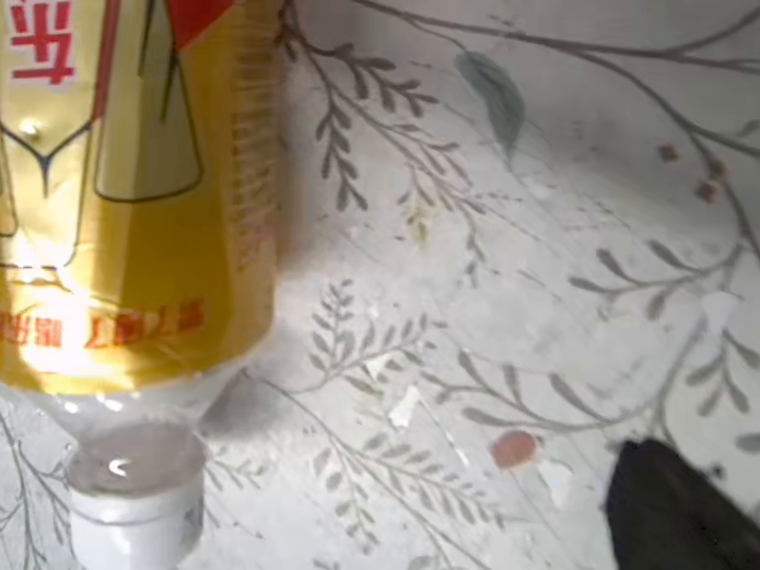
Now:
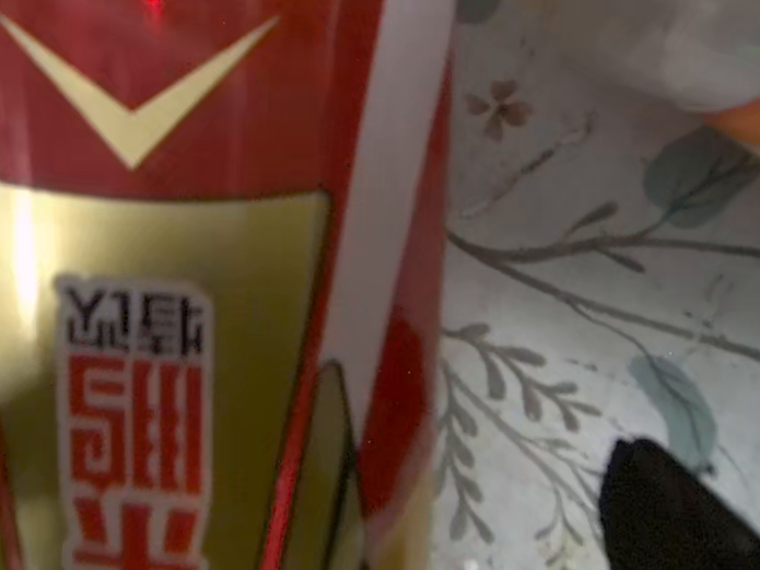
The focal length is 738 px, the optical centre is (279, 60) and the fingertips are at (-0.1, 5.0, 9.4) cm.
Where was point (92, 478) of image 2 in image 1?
out of view
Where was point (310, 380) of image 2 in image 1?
out of view
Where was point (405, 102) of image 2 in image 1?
out of view
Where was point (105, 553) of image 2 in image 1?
[26, 36]
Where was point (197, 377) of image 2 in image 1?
out of view
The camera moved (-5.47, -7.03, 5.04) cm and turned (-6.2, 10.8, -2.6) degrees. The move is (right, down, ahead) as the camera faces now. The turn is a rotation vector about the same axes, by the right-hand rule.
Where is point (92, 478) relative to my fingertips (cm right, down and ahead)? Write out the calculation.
In image 1: out of view, so can't triangulate
Estimated depth: about 7.7 cm
Right of the camera: about -1.9 cm
Down from the camera: about 4.1 cm
Offset = (right, down, depth) - fingertips = (-1.9, 4.1, 7.7) - (-0.1, 5.0, 9.4) = (-1.8, -0.9, -1.7) cm
If I closed now, would that point be between the fingertips? maybe
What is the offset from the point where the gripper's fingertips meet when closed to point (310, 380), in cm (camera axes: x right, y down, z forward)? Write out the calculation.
In image 1: out of view, so can't triangulate
Estimated depth: about 7.5 cm
Right of the camera: about 0.3 cm
Down from the camera: about 3.1 cm
Offset = (right, down, depth) - fingertips = (0.3, 3.1, 7.5) - (-0.1, 5.0, 9.4) = (0.4, -1.9, -1.9) cm
If I closed now, would that point be between the fingertips? no
